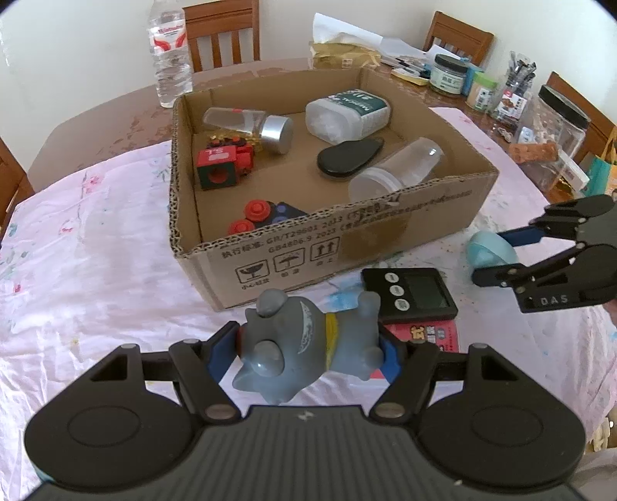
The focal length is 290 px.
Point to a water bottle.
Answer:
(169, 54)

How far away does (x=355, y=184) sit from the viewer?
21.7cm

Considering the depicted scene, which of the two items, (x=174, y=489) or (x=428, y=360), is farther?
(x=428, y=360)

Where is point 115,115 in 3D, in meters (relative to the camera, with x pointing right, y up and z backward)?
(-0.353, 0.268, -0.400)

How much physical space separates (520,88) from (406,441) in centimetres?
59.7

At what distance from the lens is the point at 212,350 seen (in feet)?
0.339

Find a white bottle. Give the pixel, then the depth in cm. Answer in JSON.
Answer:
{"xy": [347, 114], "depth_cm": 26.4}

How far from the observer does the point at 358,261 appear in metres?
0.216

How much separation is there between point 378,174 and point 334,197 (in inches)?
2.37

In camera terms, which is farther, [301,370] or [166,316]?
[166,316]

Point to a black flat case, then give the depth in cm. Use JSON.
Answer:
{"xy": [347, 158], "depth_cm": 26.1}

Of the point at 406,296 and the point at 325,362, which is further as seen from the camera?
the point at 406,296

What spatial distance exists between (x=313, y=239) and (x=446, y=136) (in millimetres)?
185

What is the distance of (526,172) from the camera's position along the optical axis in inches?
12.72

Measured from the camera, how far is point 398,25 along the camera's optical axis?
41.16 inches

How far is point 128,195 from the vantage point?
0.270m

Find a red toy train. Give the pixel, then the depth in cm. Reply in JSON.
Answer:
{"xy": [221, 162], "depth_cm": 23.2}

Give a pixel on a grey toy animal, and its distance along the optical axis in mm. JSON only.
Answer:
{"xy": [304, 347], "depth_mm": 115}

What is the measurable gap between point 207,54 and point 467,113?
1.003 m

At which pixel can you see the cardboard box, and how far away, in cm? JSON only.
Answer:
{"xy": [309, 247], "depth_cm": 17.7}

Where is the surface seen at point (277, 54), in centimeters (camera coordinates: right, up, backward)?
(-12.6, 91.2, -104.0)

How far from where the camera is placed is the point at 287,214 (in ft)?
0.680

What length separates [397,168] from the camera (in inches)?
8.04
